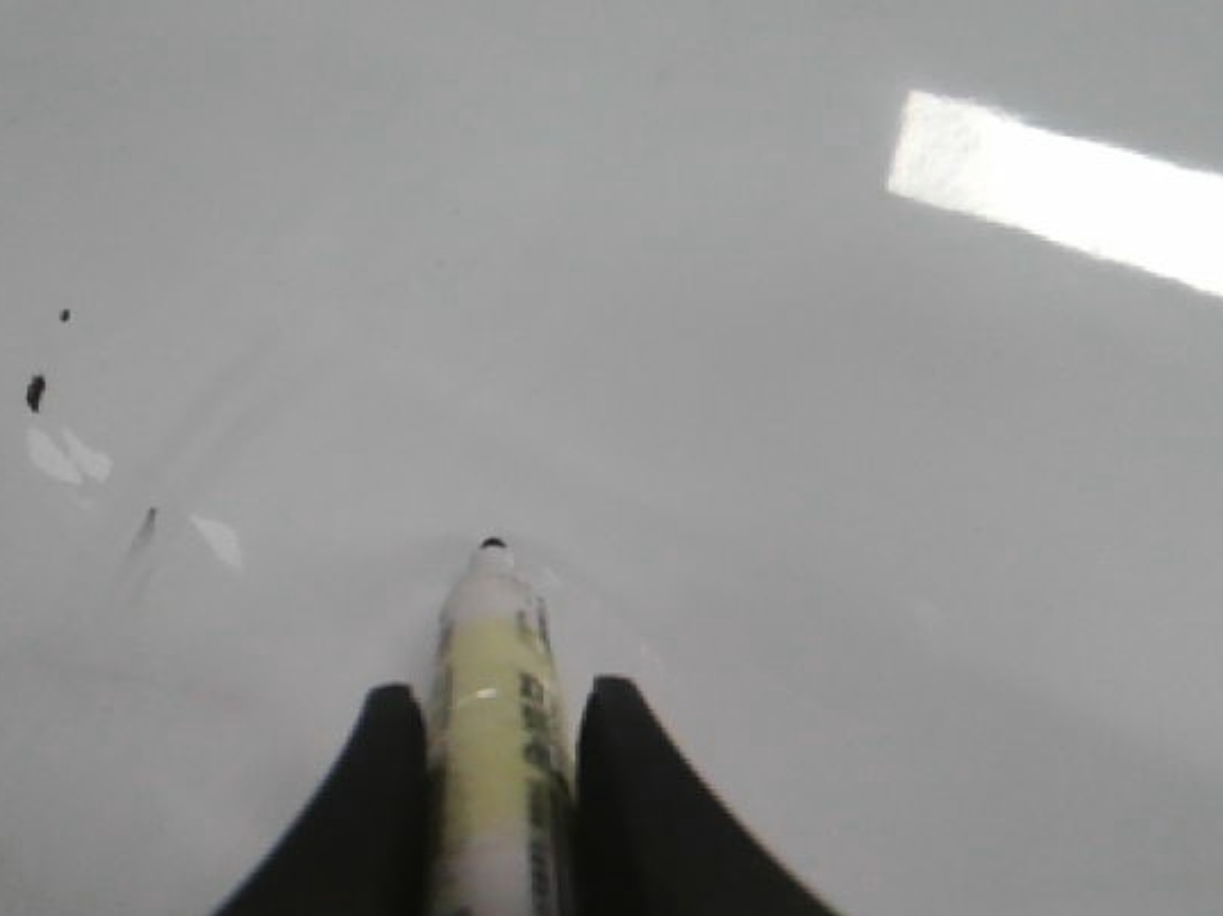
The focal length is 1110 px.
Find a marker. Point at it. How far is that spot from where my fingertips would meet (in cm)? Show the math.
Where the fingertips would meet: at (511, 769), depth ≈ 11.7 cm
Marker: at (498, 728), depth ≈ 10.6 cm
Forward = object depth - fingertip depth = 10.6 - 11.7 = -1.1 cm
Right of the fingertips ≈ -0.1 cm
Down from the fingertips ≈ -0.7 cm
Total distance = √(forward² + right² + down²) = √((-1.1)² + (-0.1)² + (-0.7)²) = 1.3 cm
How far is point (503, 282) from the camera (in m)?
0.200
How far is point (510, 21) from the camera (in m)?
0.208
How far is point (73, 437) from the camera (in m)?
0.218
